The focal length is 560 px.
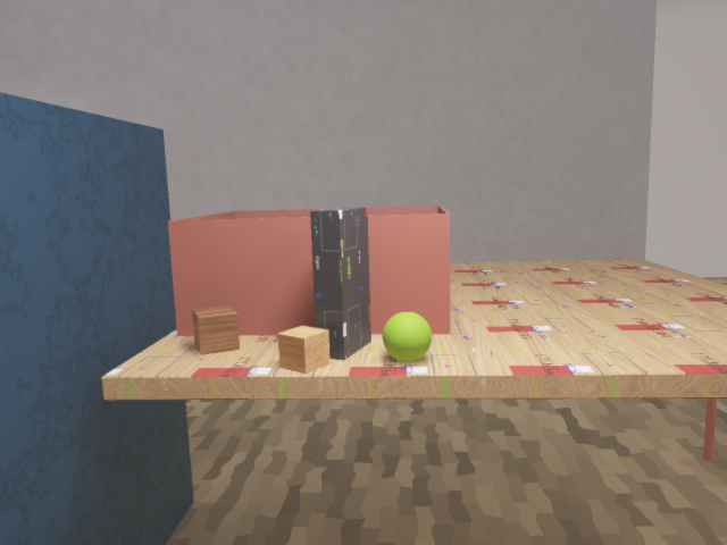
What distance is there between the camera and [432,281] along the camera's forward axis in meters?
0.79

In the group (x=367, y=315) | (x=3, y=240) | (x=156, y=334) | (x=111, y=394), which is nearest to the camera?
(x=111, y=394)

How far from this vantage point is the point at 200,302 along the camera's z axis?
2.699ft

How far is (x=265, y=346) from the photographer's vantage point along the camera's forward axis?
29.98 inches

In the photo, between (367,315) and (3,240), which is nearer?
(367,315)

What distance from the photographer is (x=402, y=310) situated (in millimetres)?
797

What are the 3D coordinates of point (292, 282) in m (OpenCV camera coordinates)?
(-0.101, 0.014, 0.805)

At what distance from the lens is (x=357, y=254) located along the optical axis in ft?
2.34

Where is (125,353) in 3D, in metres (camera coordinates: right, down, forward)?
(-0.547, 0.187, 1.296)

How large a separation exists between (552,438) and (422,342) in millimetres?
1590

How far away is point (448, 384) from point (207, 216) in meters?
0.53

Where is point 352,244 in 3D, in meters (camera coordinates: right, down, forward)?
(-0.013, -0.035, 0.700)

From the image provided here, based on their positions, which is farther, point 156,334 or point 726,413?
point 726,413

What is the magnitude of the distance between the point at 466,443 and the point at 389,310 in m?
1.38

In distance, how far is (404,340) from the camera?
649 mm

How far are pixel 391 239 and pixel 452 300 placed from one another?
28.9 cm

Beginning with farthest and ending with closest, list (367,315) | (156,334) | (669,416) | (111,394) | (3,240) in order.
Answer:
(669,416), (156,334), (3,240), (367,315), (111,394)

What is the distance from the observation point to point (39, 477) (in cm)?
98.6

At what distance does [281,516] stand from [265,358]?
107.1 centimetres

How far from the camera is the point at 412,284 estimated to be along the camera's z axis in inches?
31.12

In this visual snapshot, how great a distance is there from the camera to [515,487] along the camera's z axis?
1.71 m

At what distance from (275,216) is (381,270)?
37.5 centimetres
